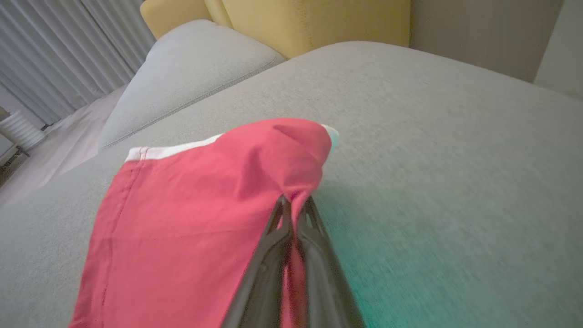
- Can you tell if pixel (108, 46) is closer to the camera than the yellow backrest at (314, 23)? (yes/no)
= no
- Give the depth of the red garment at (196, 213) relative to the camera. Report lengths in centimetres. Round it. Leave out the unit.
= 13
- I need to know which of pixel (413, 220) and pixel (459, 289) is farther from the camera.
= pixel (413, 220)
- For this image, determine the depth of pixel (154, 289). Report lengths in centimetres. Round it. Leave out the unit.
= 11
- Need the farther of pixel (334, 94) and pixel (341, 146) from the camera.
= pixel (334, 94)
- how far is it the red garment at (196, 213) to the yellow backrest at (314, 23)
Report lengths in centimetres. Round it. Leave out the unit.
= 53
